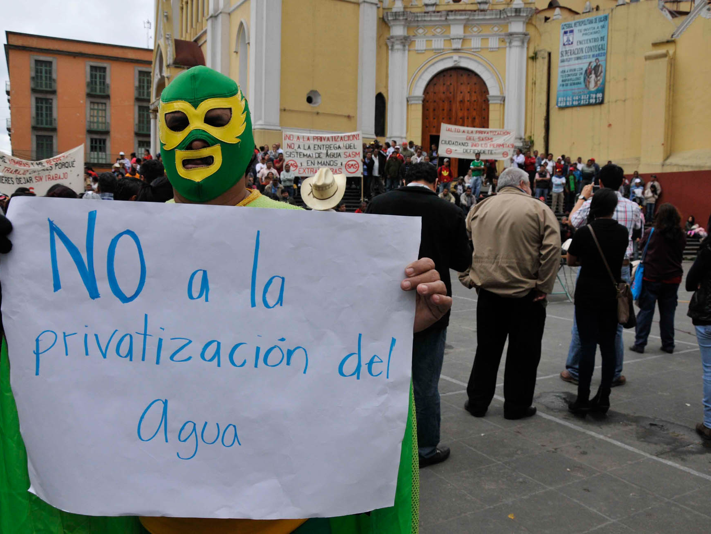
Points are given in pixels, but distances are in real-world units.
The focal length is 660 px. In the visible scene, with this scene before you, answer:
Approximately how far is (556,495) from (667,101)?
22.4 m

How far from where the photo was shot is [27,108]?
51067 millimetres

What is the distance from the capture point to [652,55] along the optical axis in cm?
2309

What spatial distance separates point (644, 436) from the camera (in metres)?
4.98

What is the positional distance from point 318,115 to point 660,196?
12.7m

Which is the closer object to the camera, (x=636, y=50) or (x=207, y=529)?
(x=207, y=529)

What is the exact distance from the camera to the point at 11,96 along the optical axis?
5041 cm

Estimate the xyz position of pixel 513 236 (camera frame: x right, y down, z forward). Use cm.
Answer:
(123, -23, 512)

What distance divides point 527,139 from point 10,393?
1069 inches

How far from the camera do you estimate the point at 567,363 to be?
6355mm

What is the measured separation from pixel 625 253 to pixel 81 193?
31.0 feet

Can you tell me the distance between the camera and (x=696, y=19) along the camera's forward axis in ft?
73.4

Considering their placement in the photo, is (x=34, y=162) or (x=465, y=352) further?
(x=34, y=162)

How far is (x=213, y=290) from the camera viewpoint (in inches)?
68.2

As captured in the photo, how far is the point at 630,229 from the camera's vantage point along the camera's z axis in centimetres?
665

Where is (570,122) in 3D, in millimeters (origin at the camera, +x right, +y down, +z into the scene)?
(8456, -5670, 25905)

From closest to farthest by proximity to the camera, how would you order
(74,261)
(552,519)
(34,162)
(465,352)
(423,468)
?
1. (74,261)
2. (552,519)
3. (423,468)
4. (465,352)
5. (34,162)

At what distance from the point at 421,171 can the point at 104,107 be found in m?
53.7

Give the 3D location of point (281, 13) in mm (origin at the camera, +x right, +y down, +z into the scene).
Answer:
(-2747, -9418, 24573)

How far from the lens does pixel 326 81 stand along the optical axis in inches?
1014

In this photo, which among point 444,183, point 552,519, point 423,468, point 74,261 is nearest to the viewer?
point 74,261

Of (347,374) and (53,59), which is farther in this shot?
(53,59)

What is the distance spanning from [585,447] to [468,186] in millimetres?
16161
